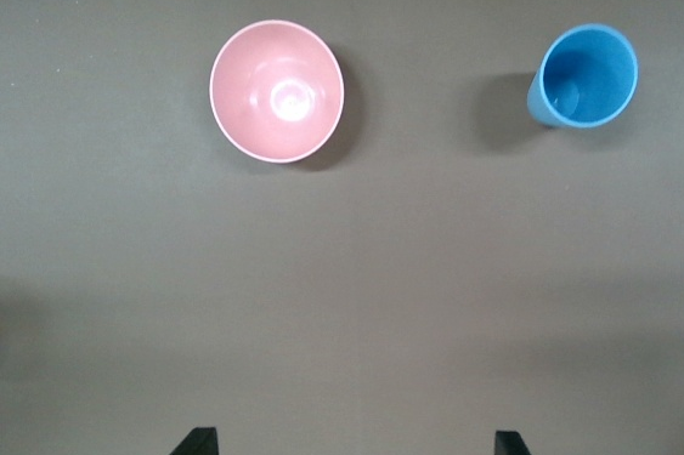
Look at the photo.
The pink bowl near (276, 79) lies at a distance from the blue cup near (584, 83) of about 0.323 meters.
Measured across, the pink bowl comes to 0.134 meters.
From where the picture was taken, the pink bowl is about 0.501 meters away.
Along the camera's viewing axis, the blue cup near (584, 83) is 0.479 meters out.
